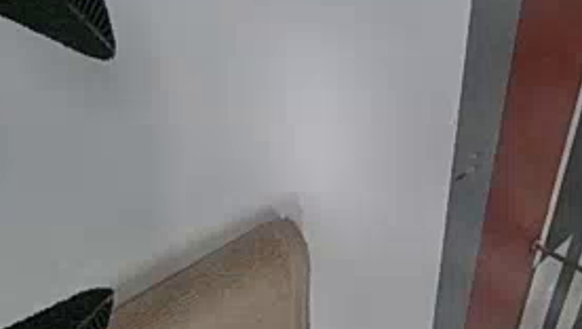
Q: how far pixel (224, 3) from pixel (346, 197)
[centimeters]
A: About 19.8 centimetres apart.
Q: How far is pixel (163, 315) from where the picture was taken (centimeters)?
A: Maybe 29.6 centimetres.
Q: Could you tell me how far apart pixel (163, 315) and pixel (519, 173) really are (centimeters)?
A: Close to 269.3 centimetres.
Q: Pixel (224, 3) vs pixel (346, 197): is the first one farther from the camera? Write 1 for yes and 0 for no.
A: 0
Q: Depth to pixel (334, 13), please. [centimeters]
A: About 30.9 centimetres from the camera.
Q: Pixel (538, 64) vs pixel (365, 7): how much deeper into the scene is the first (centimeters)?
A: Pixel (538, 64) sits 190.6 centimetres further back.
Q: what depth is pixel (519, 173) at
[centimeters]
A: 259.9 centimetres from the camera.
